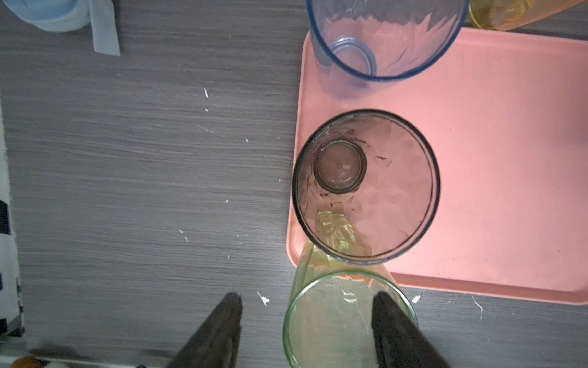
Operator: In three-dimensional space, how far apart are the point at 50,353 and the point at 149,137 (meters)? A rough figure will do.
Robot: around 0.31 meters
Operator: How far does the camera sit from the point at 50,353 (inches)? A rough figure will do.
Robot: around 13 inches
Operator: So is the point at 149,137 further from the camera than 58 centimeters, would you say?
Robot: no
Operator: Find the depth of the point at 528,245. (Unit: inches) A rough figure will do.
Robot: around 10 inches
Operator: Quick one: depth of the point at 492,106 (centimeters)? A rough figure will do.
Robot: around 24 centimeters
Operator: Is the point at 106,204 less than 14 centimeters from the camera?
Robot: no
